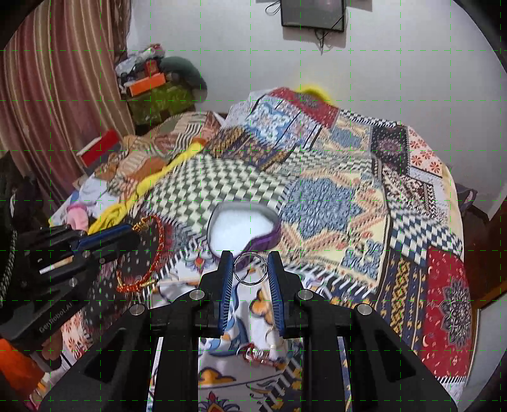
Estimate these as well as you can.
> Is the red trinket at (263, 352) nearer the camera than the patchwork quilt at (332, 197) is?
yes
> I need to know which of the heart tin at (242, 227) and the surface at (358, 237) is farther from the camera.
The heart tin at (242, 227) is more distant.
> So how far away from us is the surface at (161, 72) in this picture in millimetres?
Maybe 1098 millimeters.
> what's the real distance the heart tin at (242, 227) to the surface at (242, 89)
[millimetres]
Looks like 1440 millimeters.
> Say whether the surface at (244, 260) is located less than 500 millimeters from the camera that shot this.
yes
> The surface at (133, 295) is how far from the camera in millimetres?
217 millimeters or so.
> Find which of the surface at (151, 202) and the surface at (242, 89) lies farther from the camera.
The surface at (242, 89) is the farther one.
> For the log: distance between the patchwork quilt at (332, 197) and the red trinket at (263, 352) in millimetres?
I'd say 242 millimeters.
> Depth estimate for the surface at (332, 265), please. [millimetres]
Roughly 197 millimeters.
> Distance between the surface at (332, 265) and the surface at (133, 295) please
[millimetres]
Estimated: 257 millimeters.
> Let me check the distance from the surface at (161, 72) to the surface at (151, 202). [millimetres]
Somewhere around 1337 millimeters.
